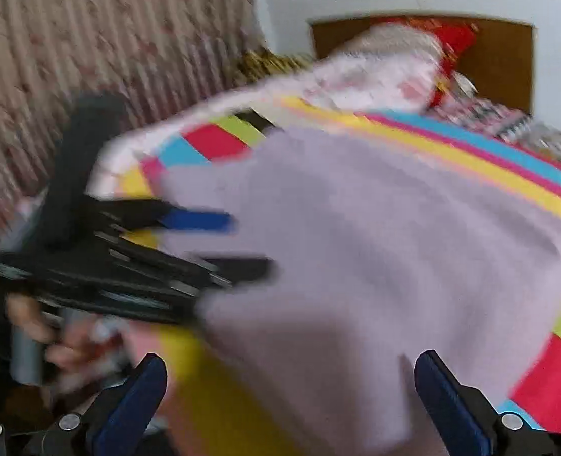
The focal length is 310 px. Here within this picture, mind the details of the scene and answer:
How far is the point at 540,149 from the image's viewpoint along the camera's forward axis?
2.750 ft

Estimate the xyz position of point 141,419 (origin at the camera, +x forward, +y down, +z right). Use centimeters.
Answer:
(7.8, 5.9, -4.5)

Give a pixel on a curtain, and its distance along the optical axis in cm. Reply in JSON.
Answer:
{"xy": [87, 63], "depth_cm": 151.2}

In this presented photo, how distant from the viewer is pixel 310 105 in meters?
0.66

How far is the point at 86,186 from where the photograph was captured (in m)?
0.12

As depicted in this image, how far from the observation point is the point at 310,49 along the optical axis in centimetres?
204.3

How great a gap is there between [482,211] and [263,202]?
0.17 meters

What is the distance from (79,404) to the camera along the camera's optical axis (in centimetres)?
37.6

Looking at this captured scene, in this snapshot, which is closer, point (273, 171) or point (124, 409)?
point (124, 409)

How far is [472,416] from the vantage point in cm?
6.1

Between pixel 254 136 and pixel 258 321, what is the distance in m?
0.42

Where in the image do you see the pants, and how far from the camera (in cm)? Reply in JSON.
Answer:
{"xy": [370, 260], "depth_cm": 17.3}

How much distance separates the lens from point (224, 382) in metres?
0.17

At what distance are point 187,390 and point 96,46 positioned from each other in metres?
2.17

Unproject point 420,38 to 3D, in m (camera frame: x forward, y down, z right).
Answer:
(1.057, -0.839, 0.578)

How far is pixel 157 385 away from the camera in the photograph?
9.3 cm

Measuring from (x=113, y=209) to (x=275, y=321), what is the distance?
0.15m

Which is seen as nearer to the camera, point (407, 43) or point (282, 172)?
point (282, 172)

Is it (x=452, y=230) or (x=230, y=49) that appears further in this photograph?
(x=230, y=49)
